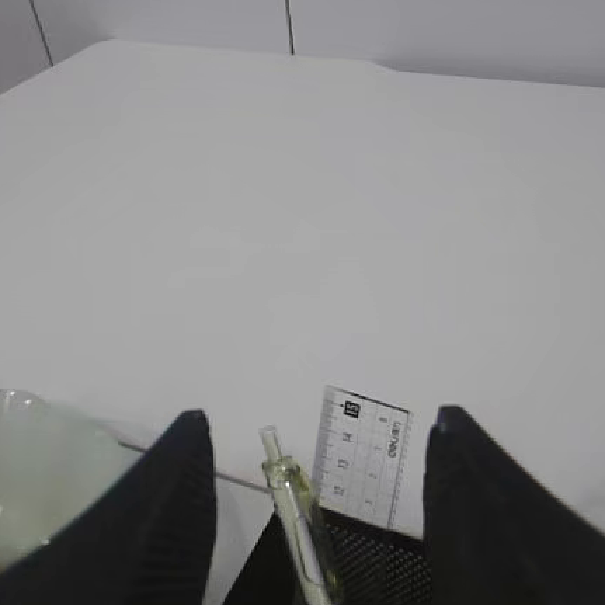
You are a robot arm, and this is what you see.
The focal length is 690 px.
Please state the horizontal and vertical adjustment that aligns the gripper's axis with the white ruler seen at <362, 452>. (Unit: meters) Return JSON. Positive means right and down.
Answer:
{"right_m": 0.016, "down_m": 0.066}
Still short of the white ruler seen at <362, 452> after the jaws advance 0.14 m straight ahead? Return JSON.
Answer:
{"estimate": false}
